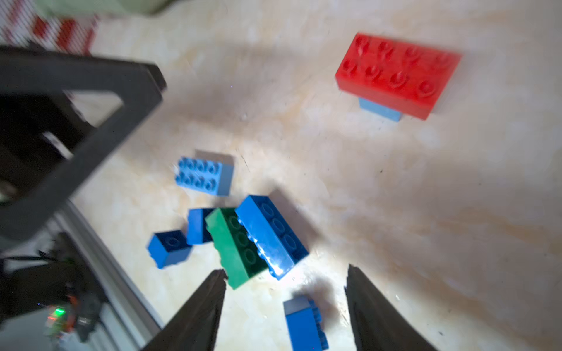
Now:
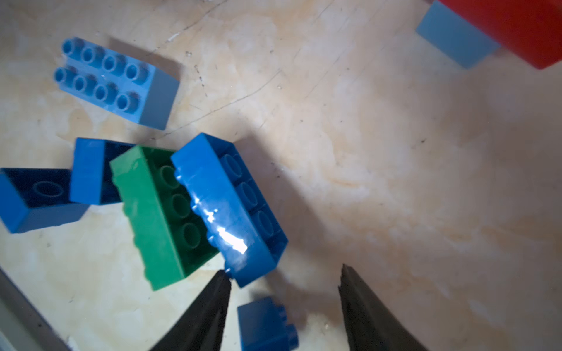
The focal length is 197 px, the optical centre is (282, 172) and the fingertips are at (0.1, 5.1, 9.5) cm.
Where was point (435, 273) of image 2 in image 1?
[413, 261]
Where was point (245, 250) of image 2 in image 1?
[281, 262]
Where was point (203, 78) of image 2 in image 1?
[247, 161]
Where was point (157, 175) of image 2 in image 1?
[229, 222]
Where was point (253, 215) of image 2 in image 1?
[282, 237]
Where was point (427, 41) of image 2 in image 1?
[369, 112]
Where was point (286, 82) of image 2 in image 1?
[292, 153]
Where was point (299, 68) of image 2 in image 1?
[298, 143]
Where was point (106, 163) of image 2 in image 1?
[203, 219]
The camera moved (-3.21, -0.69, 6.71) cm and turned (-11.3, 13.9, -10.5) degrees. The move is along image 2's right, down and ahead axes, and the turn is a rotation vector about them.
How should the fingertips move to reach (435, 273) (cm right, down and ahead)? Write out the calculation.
In image 1: (413, 261)
Lens distortion: small
With the camera's turn undone = (413, 261) rotated by (11.3, -13.9, 10.5) degrees = (335, 225)
Shift in x = 335 − 435 = -100 px
Pixels from centre = 335 − 282 = 53 px
Depth = (focal length × move right − pixels from centre × move ahead) / shift = (197 × (-3.21) − 53 × 6.71) / (-100) = (-632.37 − 355.63) / (-100) = -988 / (-100) = 9.9 cm
Right of the camera ≈ 7.7 cm
Down from the camera ≈ 4.8 cm
Offset = (right, down, depth) − fingertips = (7.7, 4.8, 9.9) − (0.1, 5.1, 9.5) = (7.6, -0.3, 0.4) cm
Between the fingers? no
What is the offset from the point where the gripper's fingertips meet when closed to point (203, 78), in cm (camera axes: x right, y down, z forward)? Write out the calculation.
In image 1: (247, 161)
Lens distortion: small, but non-square pixels can throw off triangulation
Depth ≈ 12.7 cm
Right of the camera ≈ -5.1 cm
Down from the camera ≈ -5.7 cm
Offset = (right, down, depth) − fingertips = (-5.1, -5.7, 12.7) − (0.1, 5.1, 9.5) = (-5.2, -10.8, 3.2) cm
Between the fingers? no
